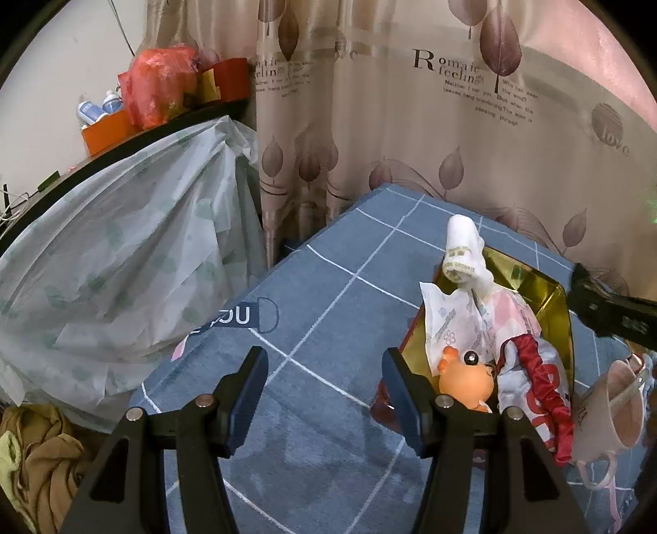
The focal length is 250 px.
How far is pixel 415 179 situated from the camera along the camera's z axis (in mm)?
466

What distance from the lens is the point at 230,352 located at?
0.735 feet

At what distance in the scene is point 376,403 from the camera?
172mm

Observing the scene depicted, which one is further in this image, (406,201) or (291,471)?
(406,201)

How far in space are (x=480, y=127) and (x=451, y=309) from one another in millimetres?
352

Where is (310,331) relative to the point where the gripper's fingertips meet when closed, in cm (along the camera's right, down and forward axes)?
(-1.4, 1.3, 11.6)

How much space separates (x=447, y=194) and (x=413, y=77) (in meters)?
0.24

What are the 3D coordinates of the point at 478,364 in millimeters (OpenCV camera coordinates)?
(122, 64, 166)

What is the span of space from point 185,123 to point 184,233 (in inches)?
11.09

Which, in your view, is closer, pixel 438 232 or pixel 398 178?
pixel 438 232

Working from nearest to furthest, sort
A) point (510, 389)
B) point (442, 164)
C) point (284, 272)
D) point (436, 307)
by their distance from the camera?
point (510, 389), point (436, 307), point (284, 272), point (442, 164)

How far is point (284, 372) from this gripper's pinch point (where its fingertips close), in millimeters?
103

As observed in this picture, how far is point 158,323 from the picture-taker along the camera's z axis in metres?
0.56

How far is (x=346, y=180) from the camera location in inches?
20.29

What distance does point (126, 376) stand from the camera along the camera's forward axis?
0.52 m

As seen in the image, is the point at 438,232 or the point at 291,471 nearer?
the point at 291,471

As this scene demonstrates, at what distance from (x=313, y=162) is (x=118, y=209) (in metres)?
0.48

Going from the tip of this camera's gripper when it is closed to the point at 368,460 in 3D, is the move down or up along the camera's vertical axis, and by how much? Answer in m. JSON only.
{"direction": "down", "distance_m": 0.101}

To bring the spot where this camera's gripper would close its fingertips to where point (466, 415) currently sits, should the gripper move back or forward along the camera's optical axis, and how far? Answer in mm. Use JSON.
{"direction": "back", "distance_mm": 67}

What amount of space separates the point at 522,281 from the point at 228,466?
1.264 feet

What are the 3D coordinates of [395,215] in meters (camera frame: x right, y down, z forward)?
(0.119, -0.113, 0.400)

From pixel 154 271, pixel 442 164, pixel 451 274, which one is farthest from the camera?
pixel 154 271

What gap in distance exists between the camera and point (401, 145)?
17.19 inches

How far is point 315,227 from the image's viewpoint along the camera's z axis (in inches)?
28.16

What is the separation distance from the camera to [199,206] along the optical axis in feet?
1.77

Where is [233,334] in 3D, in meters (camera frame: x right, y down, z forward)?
(-0.091, 0.051, 0.236)
